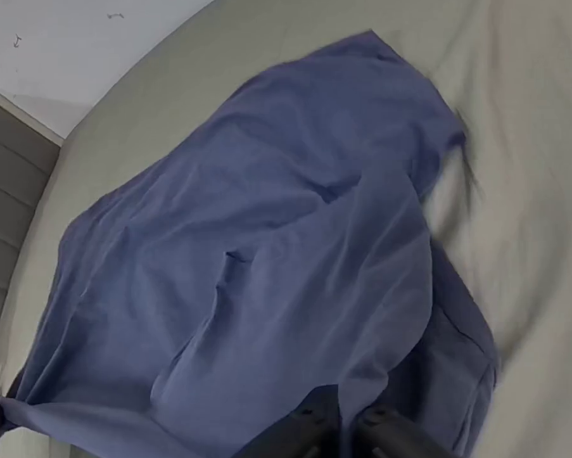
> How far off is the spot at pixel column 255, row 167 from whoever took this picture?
~32.9cm
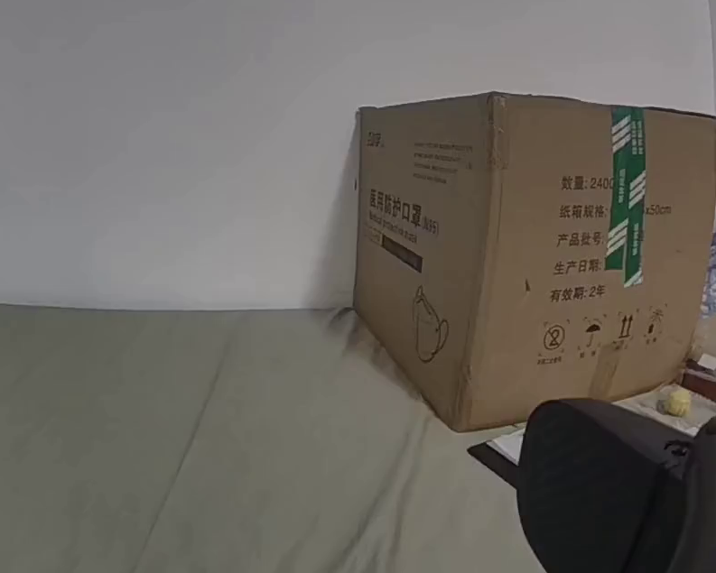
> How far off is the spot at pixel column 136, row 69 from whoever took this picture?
~101.5cm
